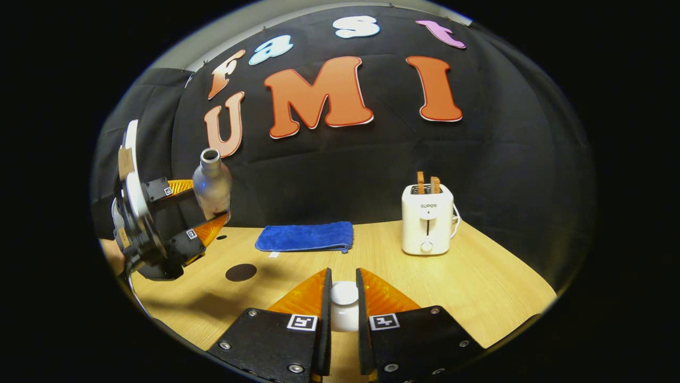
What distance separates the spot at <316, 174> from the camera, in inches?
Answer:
22.2 inches, roughly.
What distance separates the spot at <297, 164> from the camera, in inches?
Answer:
22.1 inches, roughly.
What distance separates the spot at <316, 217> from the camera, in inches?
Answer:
24.5 inches, roughly.
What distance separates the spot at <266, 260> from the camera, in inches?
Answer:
16.2 inches, roughly.
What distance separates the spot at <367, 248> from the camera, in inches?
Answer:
17.2 inches, roughly.
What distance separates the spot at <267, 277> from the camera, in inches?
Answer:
12.9 inches, roughly.
